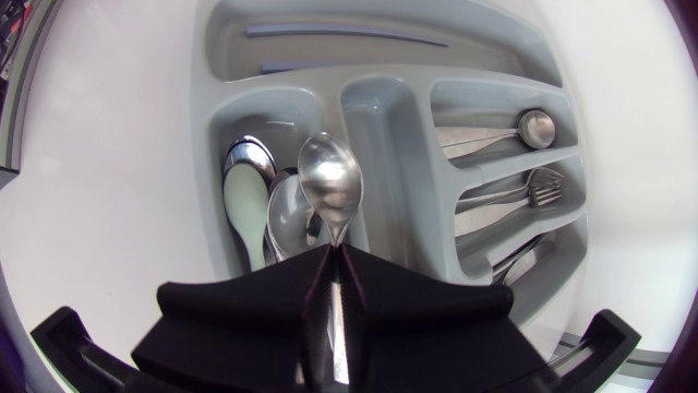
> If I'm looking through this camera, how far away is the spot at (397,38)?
18.0 cm, roughly.
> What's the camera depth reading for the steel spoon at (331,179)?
It's about 10.2 cm away.
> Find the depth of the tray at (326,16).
Around 15.7 cm.
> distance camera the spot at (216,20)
Around 11.7 cm.
